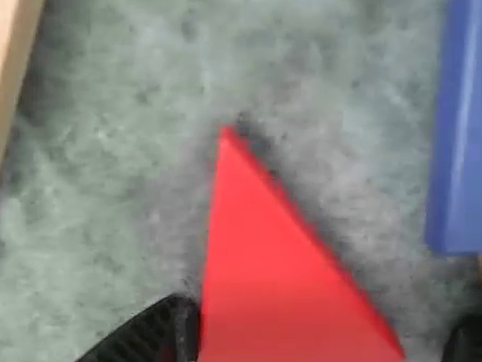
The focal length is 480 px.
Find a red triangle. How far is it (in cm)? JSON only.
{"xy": [273, 305], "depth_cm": 11.1}
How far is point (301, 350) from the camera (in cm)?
11.6
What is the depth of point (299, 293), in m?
0.109
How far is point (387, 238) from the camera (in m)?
0.114
